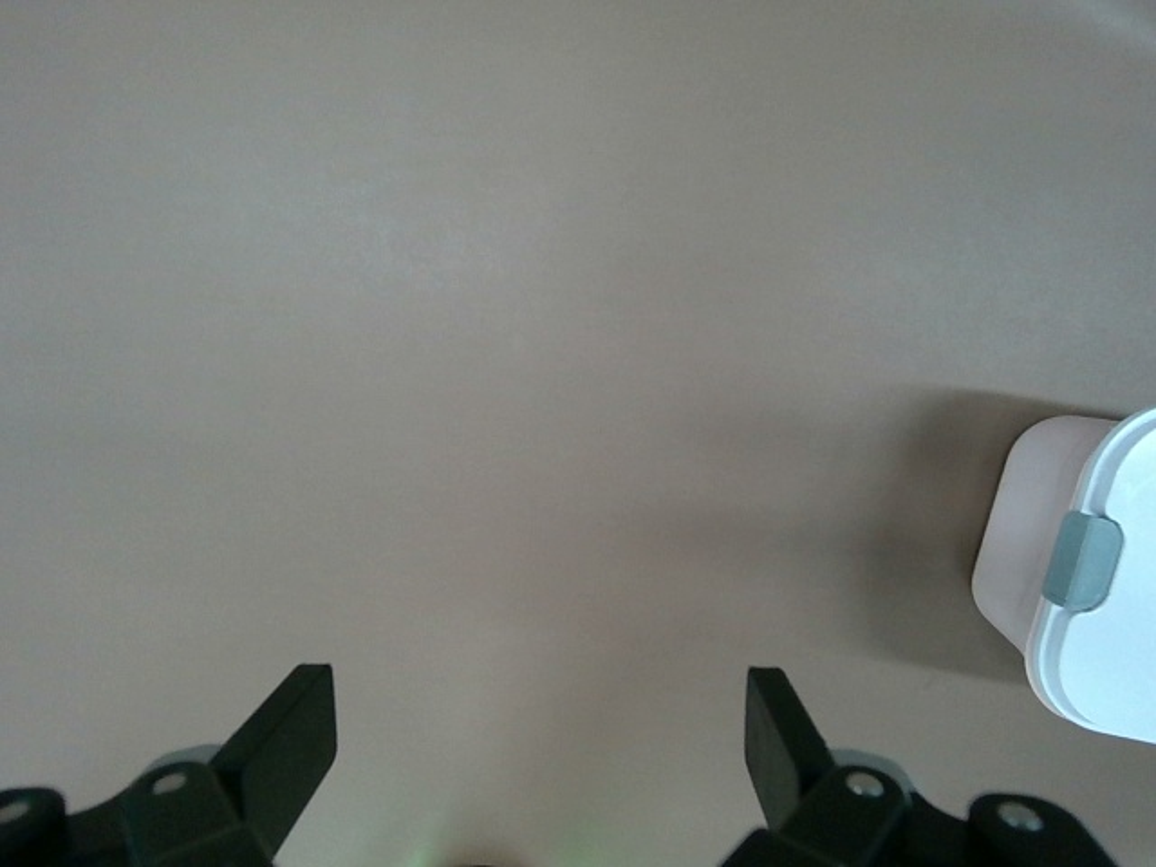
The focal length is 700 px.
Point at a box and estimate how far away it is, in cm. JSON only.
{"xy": [1084, 578], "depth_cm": 46.6}
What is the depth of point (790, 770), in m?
0.116
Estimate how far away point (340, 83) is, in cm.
56.7
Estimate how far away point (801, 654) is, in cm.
64.4
